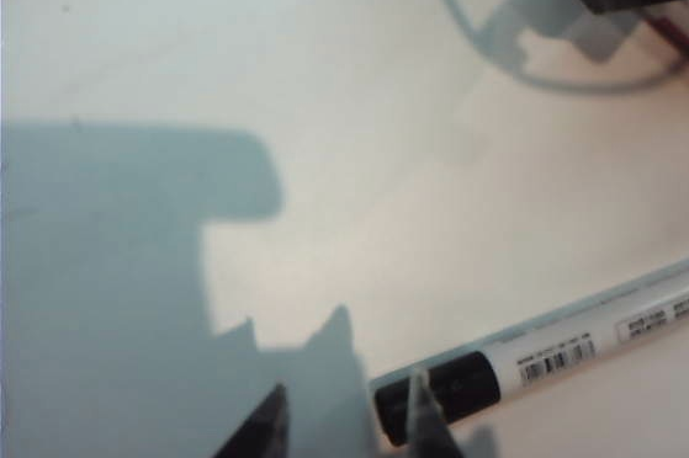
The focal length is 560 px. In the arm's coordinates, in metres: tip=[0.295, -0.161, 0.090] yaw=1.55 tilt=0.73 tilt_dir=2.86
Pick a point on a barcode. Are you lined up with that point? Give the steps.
Barcode: at (568, 353)
Going straight down, the gripper lands at: (320, 363)
Error right in the picture ≈ 0.068 m
Error up in the picture ≈ 0.003 m
Picture right, in the arm's axes = (cos(yaw), sin(yaw)) = (cos(1.55), sin(1.55)) = (0.021, 1.000)
Picture up, in the arm's axes = (-sin(yaw), cos(yaw)) = (-1.000, 0.021)
Move = error right × picture right + error up × picture up = 0.068 × (0.021, 1.000) + 0.003 × (-1.000, 0.021) = (-0.002, 0.068) m
New position = tip + move = (0.295, -0.161) + (-0.002, 0.068) = (0.293, -0.093) m
Length of the move = √((-0.002)² + 0.068²) = 0.068 m
Lined up (within 0.02 m)? 0.068 ≥ 0.02, so no
